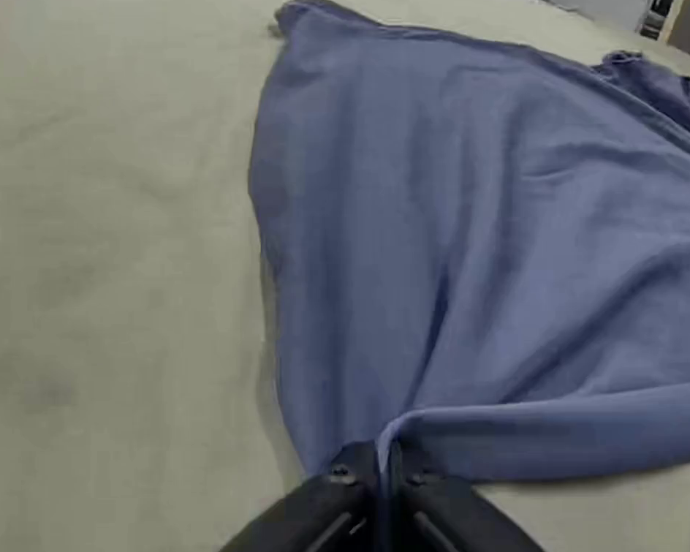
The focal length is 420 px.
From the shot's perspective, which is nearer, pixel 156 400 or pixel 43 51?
pixel 156 400

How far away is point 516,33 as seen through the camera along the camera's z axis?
1.600 ft

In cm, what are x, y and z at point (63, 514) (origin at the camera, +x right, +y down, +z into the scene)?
(-8.5, 7.1, 9.3)

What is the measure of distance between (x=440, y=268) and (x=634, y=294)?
111 mm

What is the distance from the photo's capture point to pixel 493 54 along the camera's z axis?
36.4cm

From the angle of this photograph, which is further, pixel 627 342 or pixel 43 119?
pixel 43 119

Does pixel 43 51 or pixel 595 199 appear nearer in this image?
pixel 595 199

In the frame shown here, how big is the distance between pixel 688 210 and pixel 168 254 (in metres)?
0.34

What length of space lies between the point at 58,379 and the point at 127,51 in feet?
1.04

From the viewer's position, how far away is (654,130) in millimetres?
315

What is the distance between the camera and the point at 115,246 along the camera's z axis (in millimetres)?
163

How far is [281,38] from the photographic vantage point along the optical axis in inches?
13.57

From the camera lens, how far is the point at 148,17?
0.39 meters

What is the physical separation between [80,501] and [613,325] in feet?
0.76

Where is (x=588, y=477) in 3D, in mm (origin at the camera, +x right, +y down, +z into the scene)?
(101, 87, 143)

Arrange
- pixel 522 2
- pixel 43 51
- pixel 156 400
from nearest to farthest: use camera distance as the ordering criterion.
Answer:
pixel 156 400
pixel 43 51
pixel 522 2

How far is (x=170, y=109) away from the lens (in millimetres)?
240

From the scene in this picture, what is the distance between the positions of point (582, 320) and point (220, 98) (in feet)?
0.83

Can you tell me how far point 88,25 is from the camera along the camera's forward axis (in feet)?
1.23

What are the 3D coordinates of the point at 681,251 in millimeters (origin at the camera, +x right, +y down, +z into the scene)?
(207, -14, 200)

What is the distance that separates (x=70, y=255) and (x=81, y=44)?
0.32 m

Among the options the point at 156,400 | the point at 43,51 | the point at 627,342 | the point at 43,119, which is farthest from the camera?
the point at 43,51

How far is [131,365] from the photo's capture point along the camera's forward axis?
129mm
